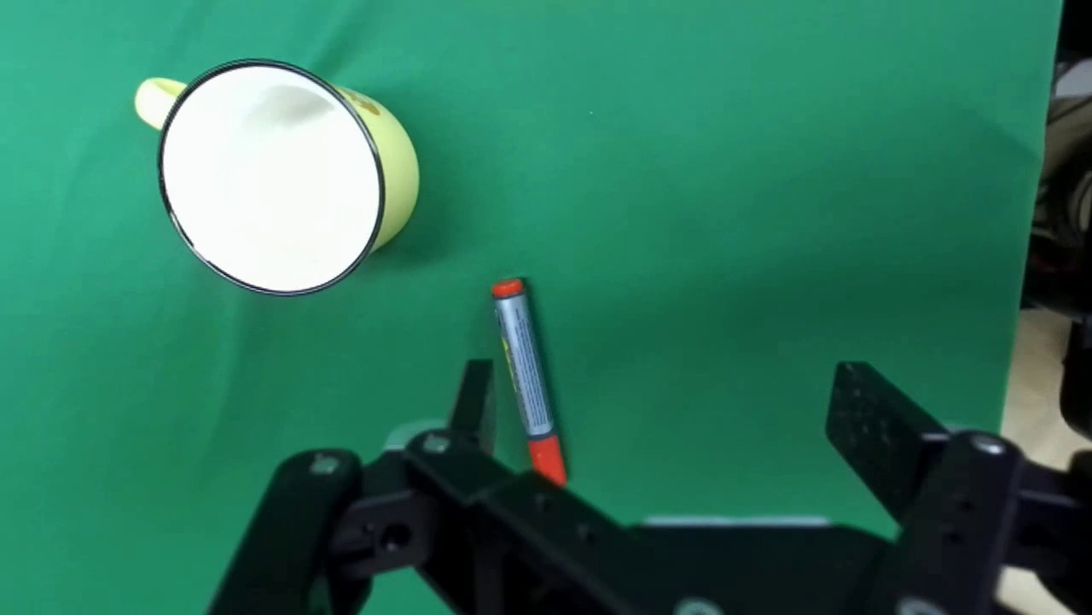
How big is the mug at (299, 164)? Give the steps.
Physical span ≈ 11.1 cm
Endpoints: (165, 204), (406, 133)
Span in the image = √((406 - 165)² + (204 - 133)²) = 251 px
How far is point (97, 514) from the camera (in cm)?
41.2
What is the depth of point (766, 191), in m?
0.331
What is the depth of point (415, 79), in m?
0.327
